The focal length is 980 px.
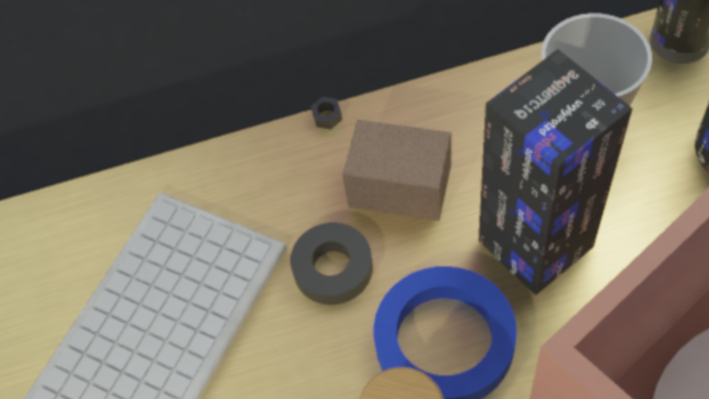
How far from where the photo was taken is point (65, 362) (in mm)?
792

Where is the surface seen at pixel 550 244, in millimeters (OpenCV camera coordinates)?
(146, 34, 735)

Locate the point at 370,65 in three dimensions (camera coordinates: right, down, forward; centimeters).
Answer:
(2.1, -18.0, 132.4)

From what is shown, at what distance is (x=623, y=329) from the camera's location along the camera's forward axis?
62.8 centimetres

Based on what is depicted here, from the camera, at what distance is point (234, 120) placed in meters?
1.336

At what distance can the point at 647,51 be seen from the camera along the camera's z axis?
2.644 ft

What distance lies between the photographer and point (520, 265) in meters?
0.791

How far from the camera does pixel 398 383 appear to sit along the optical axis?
674mm

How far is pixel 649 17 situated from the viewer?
0.942 meters

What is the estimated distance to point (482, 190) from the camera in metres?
0.762

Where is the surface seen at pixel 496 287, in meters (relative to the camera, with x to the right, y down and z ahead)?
(0.114, 0.071, 0.787)

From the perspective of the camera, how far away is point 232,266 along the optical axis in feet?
2.705
